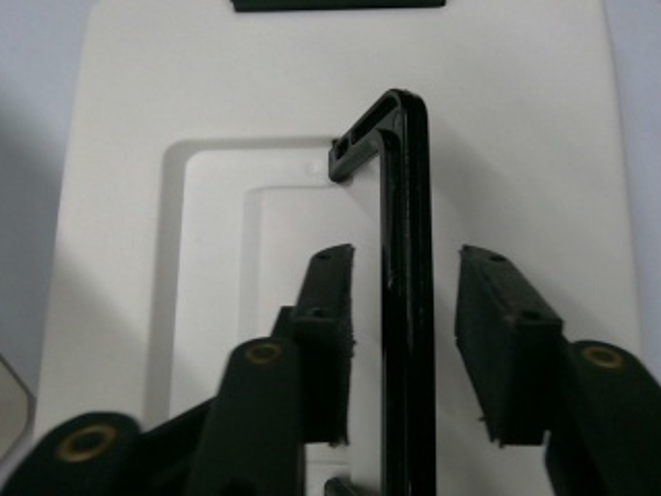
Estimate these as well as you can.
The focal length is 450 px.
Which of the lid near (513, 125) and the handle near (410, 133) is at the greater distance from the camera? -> the lid
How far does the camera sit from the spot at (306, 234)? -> 13.9 cm
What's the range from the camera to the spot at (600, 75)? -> 13.8 cm
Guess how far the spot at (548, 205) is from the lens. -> 13.4 cm
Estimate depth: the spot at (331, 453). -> 12.9 cm
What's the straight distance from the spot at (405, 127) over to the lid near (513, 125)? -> 7.3 cm
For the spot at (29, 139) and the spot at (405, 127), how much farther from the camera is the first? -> 9.7 cm
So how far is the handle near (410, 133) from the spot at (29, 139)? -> 16.3 cm
